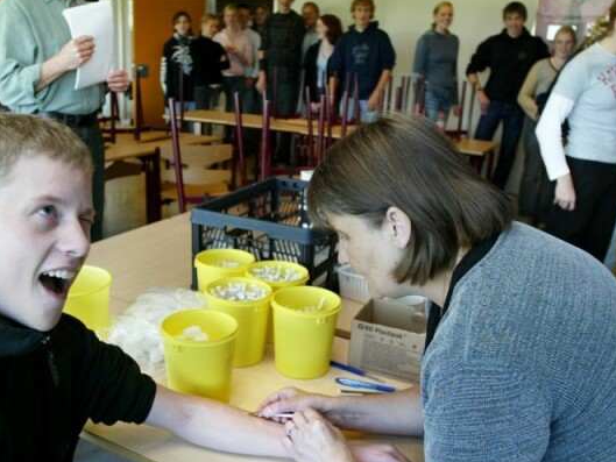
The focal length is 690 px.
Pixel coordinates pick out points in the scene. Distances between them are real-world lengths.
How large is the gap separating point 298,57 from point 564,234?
4014 mm

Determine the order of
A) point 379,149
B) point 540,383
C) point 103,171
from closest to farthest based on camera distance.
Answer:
point 540,383 < point 379,149 < point 103,171

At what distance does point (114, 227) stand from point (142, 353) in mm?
3321

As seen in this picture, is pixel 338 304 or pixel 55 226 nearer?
pixel 55 226

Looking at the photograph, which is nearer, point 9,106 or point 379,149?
point 379,149

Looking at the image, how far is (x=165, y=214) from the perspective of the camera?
508 centimetres

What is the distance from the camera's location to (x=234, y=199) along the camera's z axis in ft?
5.51

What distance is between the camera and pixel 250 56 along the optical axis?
648 cm

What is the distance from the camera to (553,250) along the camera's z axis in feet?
3.26

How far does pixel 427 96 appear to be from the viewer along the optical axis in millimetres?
6033

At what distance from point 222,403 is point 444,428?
454mm

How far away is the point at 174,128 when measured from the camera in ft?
8.24

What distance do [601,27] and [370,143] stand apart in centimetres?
210

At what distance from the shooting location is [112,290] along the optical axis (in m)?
1.70

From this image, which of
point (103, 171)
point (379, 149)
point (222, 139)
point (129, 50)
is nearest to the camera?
point (379, 149)

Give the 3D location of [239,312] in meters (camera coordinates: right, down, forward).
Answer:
(-0.13, 0.16, 1.29)

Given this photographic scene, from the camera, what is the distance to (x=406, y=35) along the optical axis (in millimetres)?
6555

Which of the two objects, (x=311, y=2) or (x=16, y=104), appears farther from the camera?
(x=311, y=2)

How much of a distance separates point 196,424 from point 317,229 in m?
0.52

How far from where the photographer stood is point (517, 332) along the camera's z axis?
2.83ft

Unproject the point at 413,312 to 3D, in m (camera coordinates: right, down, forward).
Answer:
(0.22, 0.17, 1.46)

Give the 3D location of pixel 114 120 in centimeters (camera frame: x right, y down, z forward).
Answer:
(-121, -69, 423)

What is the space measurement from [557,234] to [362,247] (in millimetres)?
1963
